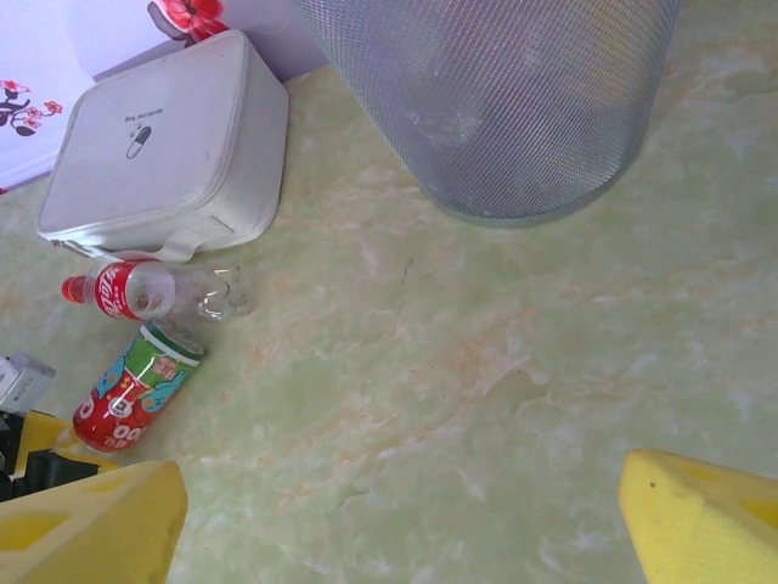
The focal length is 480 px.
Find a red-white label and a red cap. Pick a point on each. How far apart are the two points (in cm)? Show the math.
Red-white label: pixel (112, 280), depth ≈ 47.4 cm
Red cap: pixel (74, 285), depth ≈ 52.5 cm
Gap in the image plane ≈ 7.3 cm
Depth gap = 52.5 − 47.4 = 5.1 cm
Total distance = √(gap in the image plane² + depth gap²) = √(7.3² + 5.1²) = 8.9 cm
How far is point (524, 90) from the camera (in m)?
0.269
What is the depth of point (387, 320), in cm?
41.7
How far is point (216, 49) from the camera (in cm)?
50.8
